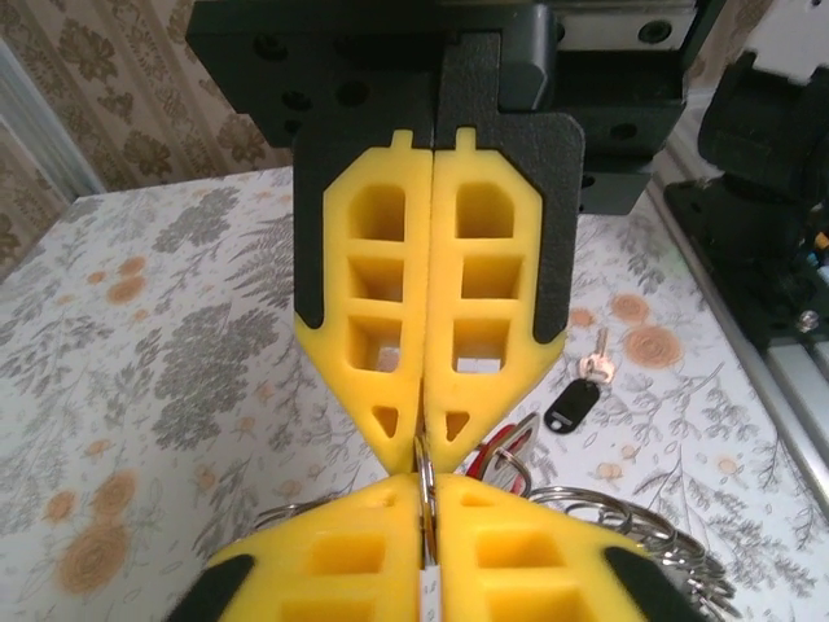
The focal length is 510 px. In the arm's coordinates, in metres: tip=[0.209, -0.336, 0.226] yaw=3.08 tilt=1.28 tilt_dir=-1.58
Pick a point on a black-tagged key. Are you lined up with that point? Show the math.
Black-tagged key: pixel (577, 401)
Where the gripper would land if lowered straight down: below the image
Offset right in the image ≈ 0.069 m
Offset up in the image ≈ 0.163 m
Image right, in the arm's axes = (cos(yaw), sin(yaw)) = (cos(3.08), sin(3.08)) = (-0.998, 0.062)
Image up, in the arm's axes = (-sin(yaw), cos(yaw)) = (-0.062, -0.998)
Move = offset right × image right + offset up × image up = 0.069 × (-0.998, 0.062) + 0.163 × (-0.062, -0.998) = (-0.079, -0.158) m
New position = tip + move = (0.209, -0.336) + (-0.079, -0.158) = (0.130, -0.494) m
Distance to move = √((-0.079)² + (-0.158)²) = 0.177 m
Lined up (within 0.02 m)? 0.177 ≥ 0.02, so no
